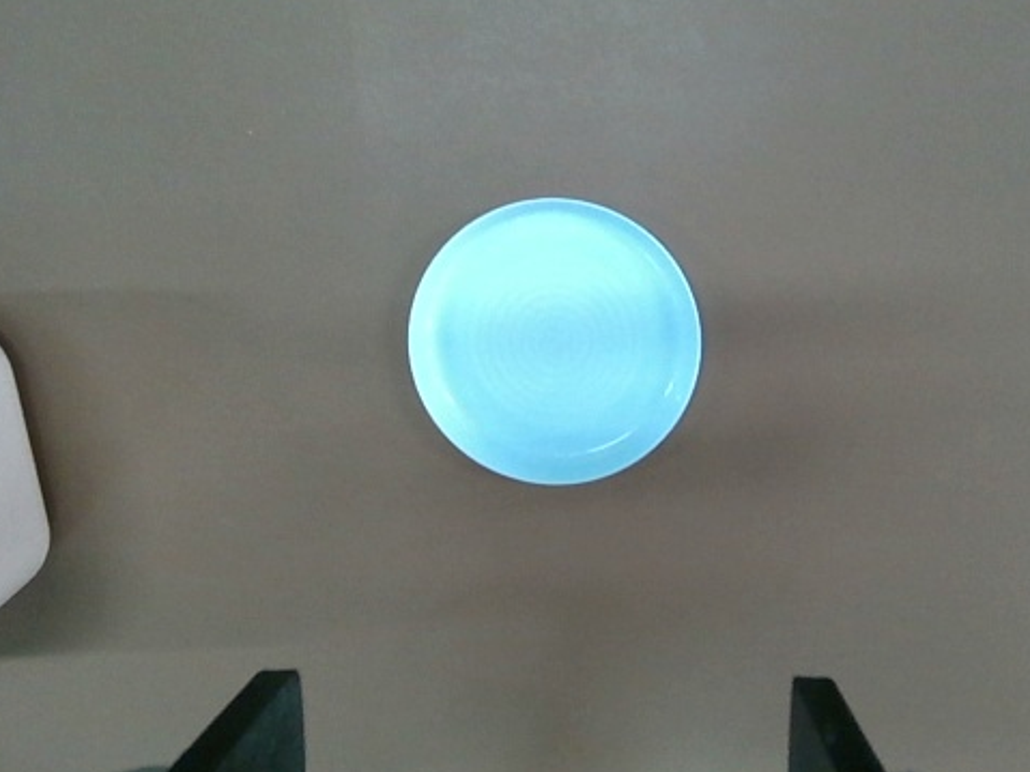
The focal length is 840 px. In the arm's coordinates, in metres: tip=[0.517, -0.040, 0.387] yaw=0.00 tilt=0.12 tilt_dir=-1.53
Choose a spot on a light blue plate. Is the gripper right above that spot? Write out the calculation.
Light blue plate: pixel (553, 323)
Spot straight below the gripper: (583, 343)
Gap right in the image ≈ -0.019 m
Gap up in the image ≈ 0.013 m
Image right, in the arm's axes = (cos(yaw), sin(yaw)) = (cos(0.00), sin(0.00)) = (1.000, 0.000)
Image up, in the arm's axes = (-sin(yaw), cos(yaw)) = (0.000, 1.000)
Move = gap right * image right + gap up * image up = -0.019 * (1.000, 0.000) + 0.013 * (0.000, 1.000) = (-0.019, 0.013) m
New position = tip + move = (0.517, -0.040) + (-0.019, 0.013) = (0.498, -0.027) m
Length of the move = sqrt((-0.019)^2 + 0.013^2) = 0.023 m
Lined up (within 0.02 m)? 0.023 >= 0.02, so no
